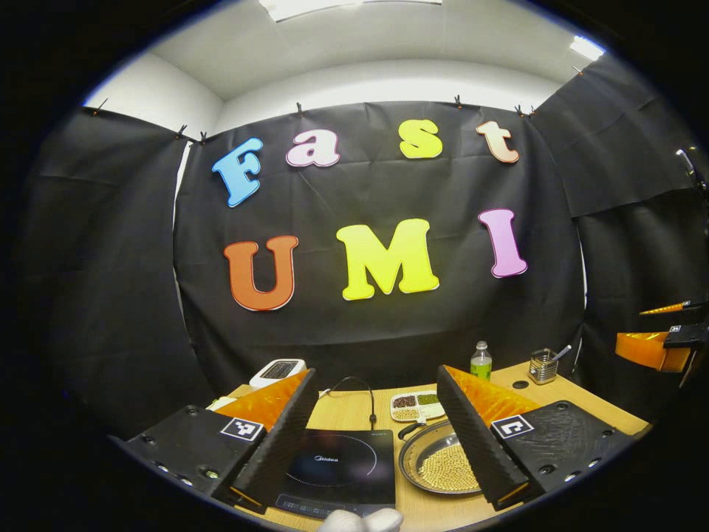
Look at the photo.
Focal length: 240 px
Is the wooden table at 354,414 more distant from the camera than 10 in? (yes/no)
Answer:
Yes.
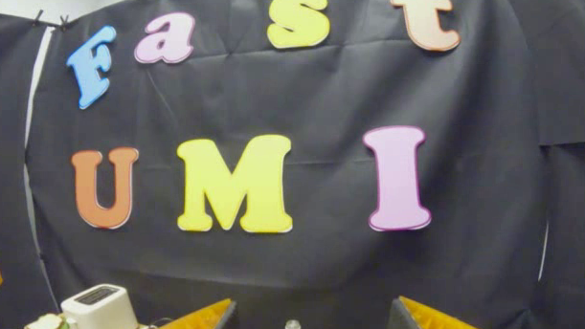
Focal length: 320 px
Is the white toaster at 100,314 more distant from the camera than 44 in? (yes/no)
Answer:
No.
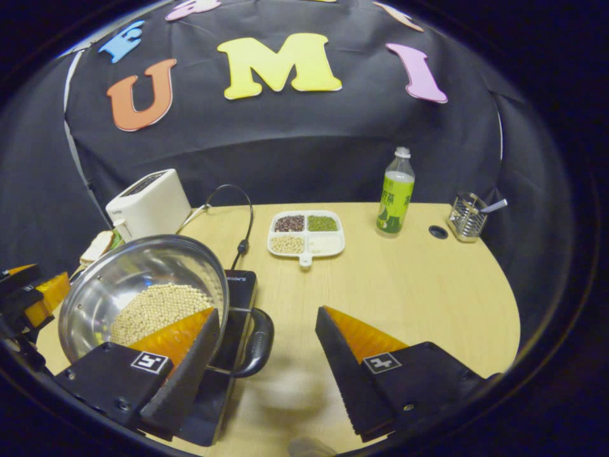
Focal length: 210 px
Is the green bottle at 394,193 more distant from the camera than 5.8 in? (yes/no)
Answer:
Yes.
